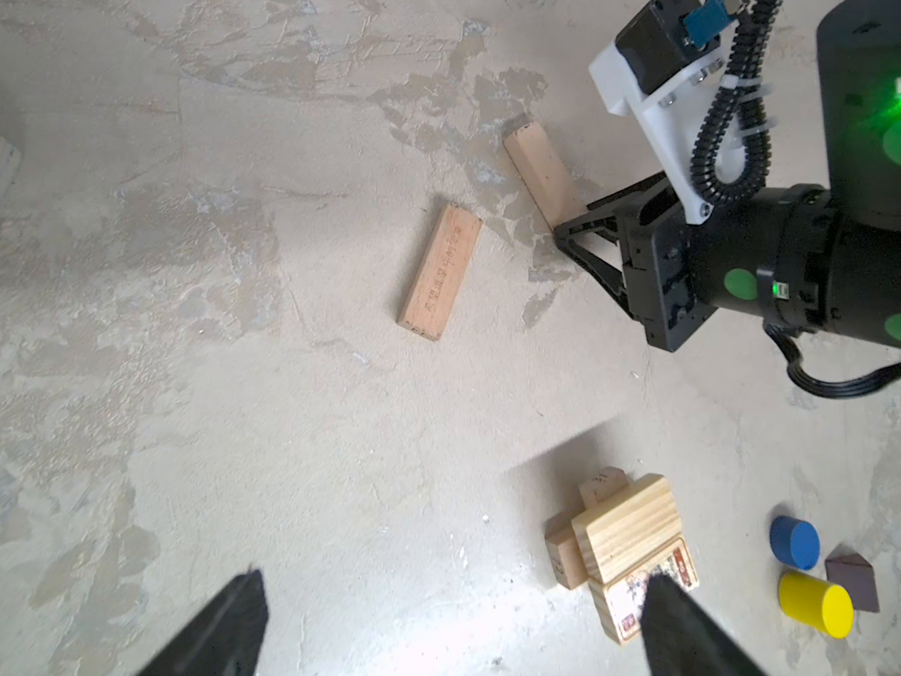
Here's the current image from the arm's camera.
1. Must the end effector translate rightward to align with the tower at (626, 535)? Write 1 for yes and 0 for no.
1
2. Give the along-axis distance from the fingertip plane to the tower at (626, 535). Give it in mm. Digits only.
110
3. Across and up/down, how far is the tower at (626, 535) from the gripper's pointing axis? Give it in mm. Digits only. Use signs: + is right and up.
(94, -142)
